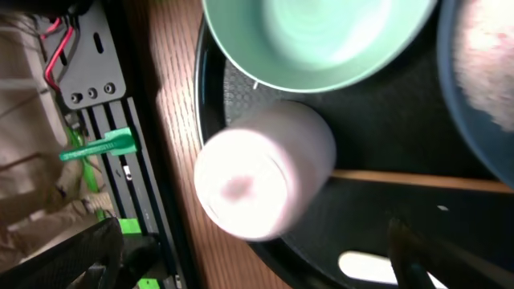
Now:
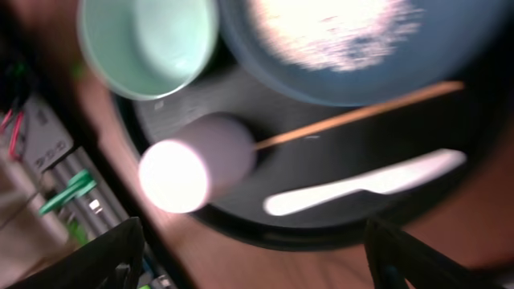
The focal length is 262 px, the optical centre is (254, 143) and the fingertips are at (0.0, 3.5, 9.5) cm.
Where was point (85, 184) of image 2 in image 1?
[123, 146]
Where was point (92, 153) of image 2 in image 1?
[143, 111]
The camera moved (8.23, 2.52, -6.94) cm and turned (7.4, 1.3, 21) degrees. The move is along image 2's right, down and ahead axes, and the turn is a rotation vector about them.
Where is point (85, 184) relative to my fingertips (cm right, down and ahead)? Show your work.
Same point in image 1: (123, 146)
Lens distortion: small
With the camera's turn undone = (123, 146) rotated by (-7.4, -1.3, -21) degrees = (129, 229)
Parallax in y = 229 - 184 = 45 px
Pixels from centre = 229 - 143 = 86 px
Depth = (focal length * move down - pixels from centre * move ahead) / parallax = (262 * 2.52 - 86 * (-6.94)) / 45 = (660.24 - (-596.84)) / 45 = 1257.08 / 45 = 27.9 cm
Right of the camera ≈ -18.2 cm
Down from the camera ≈ 4.4 cm
Offset = (right, down, depth) - fingertips = (-18.2, 4.4, 27.9) - (0.0, 3.5, 9.5) = (-18.2, 0.9, 18.4) cm
Would the fingertips close on that exact spot? no
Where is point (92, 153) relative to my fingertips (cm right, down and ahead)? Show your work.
Same point in image 1: (143, 111)
Lens distortion: small
With the camera's turn undone = (143, 111) rotated by (-7.4, -1.3, -21) degrees = (138, 188)
Parallax in x = 138 - 92 = 46 px
Pixels from centre = 138 - 254 = -116 px
Depth = (focal length * move right - pixels from centre * move ahead) / parallax = (262 * 8.23 - (-116) * (-6.94)) / 46 = (2156.26 - 805.04) / 46 = 1351.22 / 46 = 29.4 cm
Right of the camera ≈ -18.4 cm
Down from the camera ≈ 1.2 cm
Offset = (right, down, depth) - fingertips = (-18.4, 1.2, 29.4) - (0.0, 3.5, 9.5) = (-18.4, -2.3, 19.9) cm
Would the fingertips close on that exact spot? no
